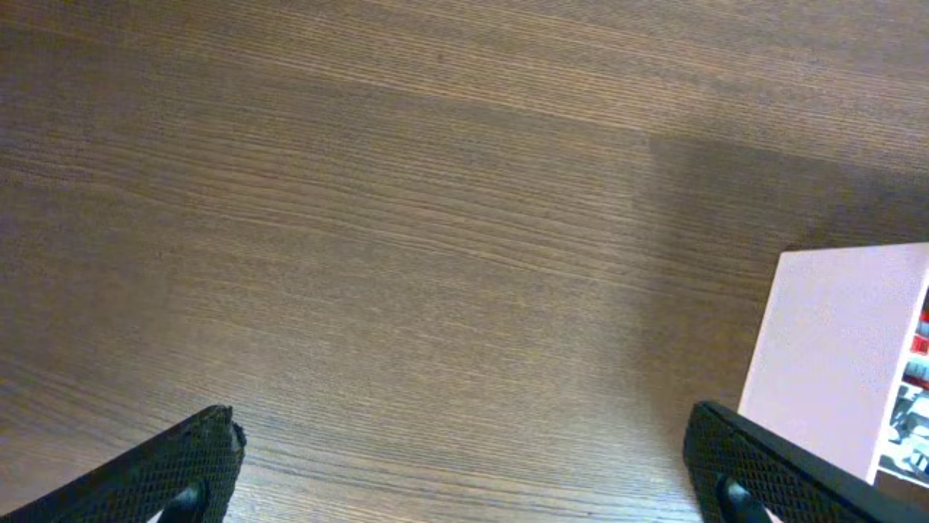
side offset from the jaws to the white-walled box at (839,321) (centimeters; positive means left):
-18.8
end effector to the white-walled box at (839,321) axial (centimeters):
12.7
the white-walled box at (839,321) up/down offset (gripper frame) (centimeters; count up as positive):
-5.8
